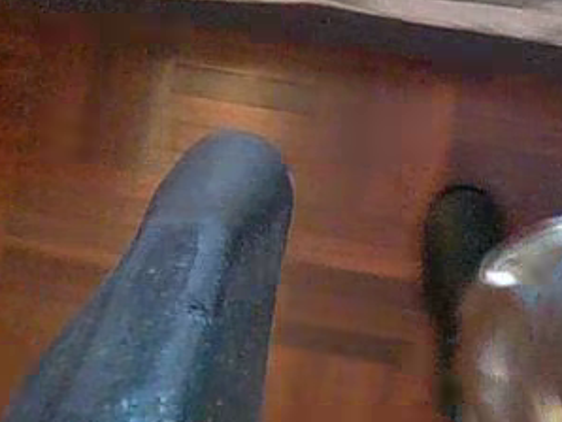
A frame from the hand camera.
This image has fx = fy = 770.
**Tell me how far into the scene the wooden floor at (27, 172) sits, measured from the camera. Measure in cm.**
71.4 centimeters

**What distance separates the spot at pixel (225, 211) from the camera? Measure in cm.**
7.9 centimeters

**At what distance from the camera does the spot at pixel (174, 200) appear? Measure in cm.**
8.3 centimeters

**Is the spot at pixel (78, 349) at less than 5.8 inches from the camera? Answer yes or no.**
yes

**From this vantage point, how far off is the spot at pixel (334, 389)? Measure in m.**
0.677 meters

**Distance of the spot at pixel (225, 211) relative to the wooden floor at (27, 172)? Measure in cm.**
67.2 centimeters

